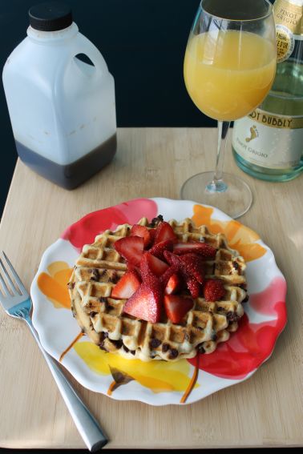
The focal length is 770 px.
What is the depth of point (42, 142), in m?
0.88
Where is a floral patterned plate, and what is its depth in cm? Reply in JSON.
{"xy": [160, 373], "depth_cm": 70.4}
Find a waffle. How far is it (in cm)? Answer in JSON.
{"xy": [163, 333], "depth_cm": 71.0}
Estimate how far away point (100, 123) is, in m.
0.90
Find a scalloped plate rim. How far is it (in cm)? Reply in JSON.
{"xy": [143, 394], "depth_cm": 68.5}
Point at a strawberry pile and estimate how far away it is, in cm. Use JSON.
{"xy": [163, 274], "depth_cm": 73.4}
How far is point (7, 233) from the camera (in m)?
0.86
